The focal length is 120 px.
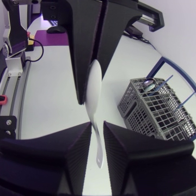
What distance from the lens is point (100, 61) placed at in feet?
0.27

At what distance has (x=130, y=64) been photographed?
24.07 inches

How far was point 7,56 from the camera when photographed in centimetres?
29.6

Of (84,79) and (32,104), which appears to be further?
(32,104)

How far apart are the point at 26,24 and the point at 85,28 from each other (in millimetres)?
2883

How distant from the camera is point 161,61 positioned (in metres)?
0.28

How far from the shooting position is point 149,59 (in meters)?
0.72

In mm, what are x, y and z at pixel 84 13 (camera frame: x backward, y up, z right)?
(-67, 55, -9)

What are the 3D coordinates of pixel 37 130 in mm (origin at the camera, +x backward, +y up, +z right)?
(-294, -89, -159)

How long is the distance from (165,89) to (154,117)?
0.13 m

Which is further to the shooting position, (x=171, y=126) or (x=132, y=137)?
(x=171, y=126)

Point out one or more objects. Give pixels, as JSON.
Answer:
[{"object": "slim white plastic utensil", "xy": [95, 103]}]

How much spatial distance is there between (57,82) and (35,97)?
3.88 inches

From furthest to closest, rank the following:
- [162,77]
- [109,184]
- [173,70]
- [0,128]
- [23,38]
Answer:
[173,70], [162,77], [23,38], [109,184], [0,128]

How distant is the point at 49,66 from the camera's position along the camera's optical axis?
0.47 m

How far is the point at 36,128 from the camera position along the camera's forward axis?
29.7cm

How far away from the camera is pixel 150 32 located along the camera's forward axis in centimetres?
91.5

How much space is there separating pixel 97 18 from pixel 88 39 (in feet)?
0.05
